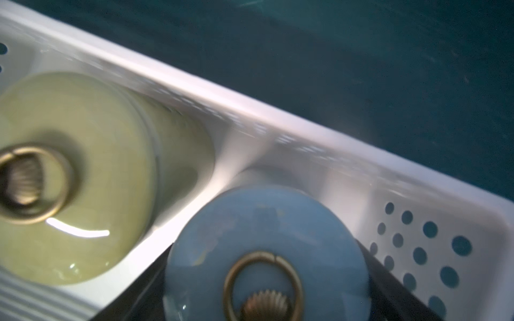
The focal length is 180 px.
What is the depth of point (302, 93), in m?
0.148
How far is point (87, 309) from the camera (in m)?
0.157
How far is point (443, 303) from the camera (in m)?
0.085
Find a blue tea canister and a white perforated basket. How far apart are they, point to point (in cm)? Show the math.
Blue tea canister: at (266, 259), depth: about 6.4 cm
White perforated basket: at (432, 225), depth: about 10.1 cm
Difference across the image: about 9.6 cm
Depth difference = 10.1 - 6.4 = 3.7 cm
Total distance = sqrt(difference across the image^2 + depth difference^2) = sqrt(9.6^2 + 3.7^2) = 10.3 cm
